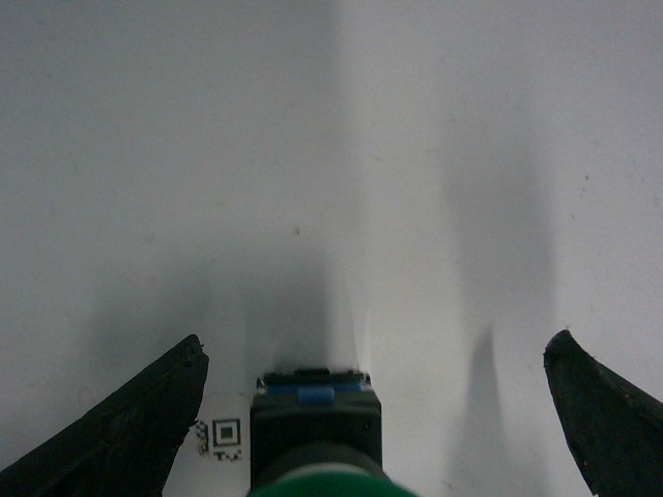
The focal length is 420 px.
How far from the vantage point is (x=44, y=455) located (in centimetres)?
6.5

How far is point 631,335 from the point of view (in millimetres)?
135

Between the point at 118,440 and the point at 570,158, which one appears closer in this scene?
the point at 118,440

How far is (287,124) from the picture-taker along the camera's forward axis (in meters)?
0.13

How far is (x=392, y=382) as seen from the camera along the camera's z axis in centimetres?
12.3

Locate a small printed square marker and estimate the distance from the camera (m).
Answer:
(224, 436), 0.116 m

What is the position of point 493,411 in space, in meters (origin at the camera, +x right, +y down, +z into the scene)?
(0.047, 0.047, 0.126)

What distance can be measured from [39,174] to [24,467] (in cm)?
8.9

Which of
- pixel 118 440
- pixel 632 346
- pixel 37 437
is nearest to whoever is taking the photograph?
pixel 118 440

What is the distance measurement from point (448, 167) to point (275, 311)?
7.0 cm

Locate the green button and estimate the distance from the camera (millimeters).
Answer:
(316, 436), 94 millimeters

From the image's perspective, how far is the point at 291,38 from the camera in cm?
13.0

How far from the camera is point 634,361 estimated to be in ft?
0.44

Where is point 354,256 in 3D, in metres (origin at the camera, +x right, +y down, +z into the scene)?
(0.005, 0.000, 0.126)

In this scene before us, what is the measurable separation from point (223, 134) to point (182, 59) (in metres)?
0.03

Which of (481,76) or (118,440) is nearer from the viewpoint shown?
(118,440)

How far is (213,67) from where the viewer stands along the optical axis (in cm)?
12.7

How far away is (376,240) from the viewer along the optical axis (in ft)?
0.42

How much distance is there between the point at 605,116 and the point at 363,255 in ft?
0.32
